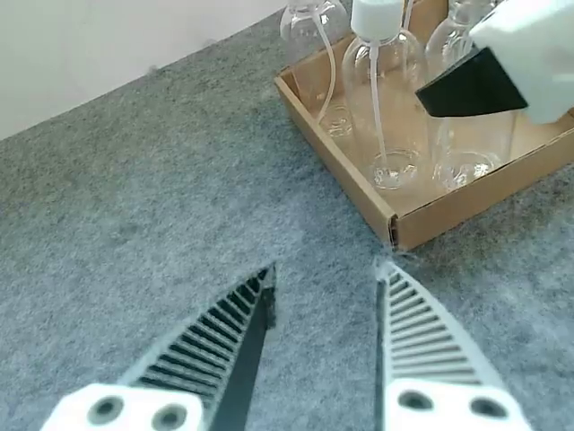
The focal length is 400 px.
The spot at pixel (60, 382) appears at a camera distance of 0.249 meters.
Along the camera's viewing axis, the spot at pixel (206, 96) is 0.376 meters out.
Of the spot at pixel (136, 180) and the spot at pixel (179, 363), the one farther from the camera is the spot at pixel (136, 180).
Looking through the camera, the spot at pixel (545, 291) is about 0.201 meters away.
Comparing the spot at pixel (248, 308) with the spot at pixel (209, 374), the object at greater depth is the spot at pixel (248, 308).
The distance of the spot at pixel (545, 291) from the spot at pixel (206, 96) is about 0.305 meters.
